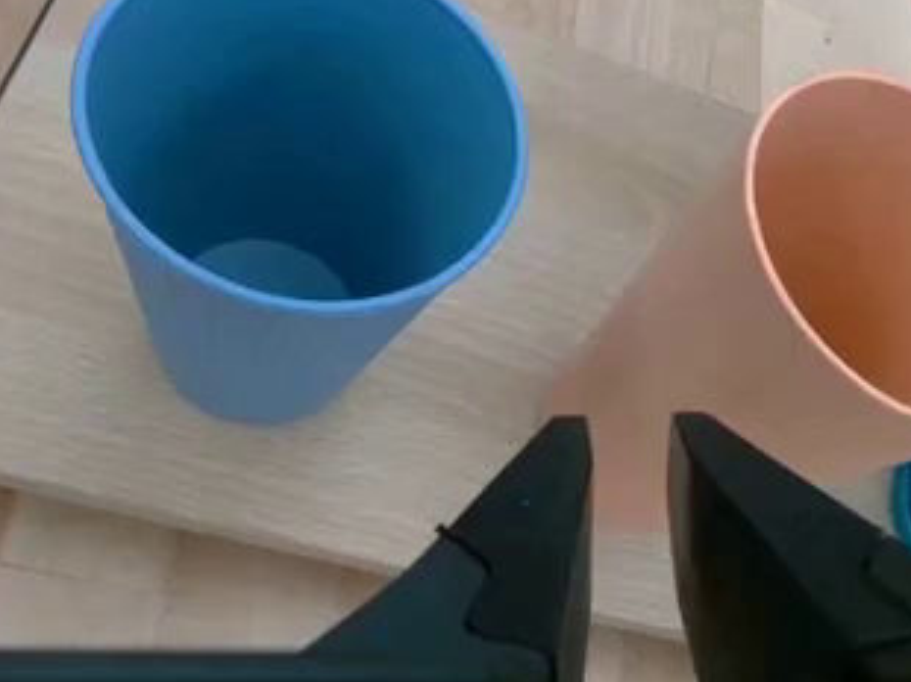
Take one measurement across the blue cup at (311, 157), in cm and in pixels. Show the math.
Actual span ≈ 7.9 cm
Endpoints: (112, 233), (513, 81)
Span in pixels = √((513 - 112)² + (233 - 81)²) = 429 px
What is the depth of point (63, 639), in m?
0.25
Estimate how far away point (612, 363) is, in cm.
22.9
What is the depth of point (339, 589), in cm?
27.9
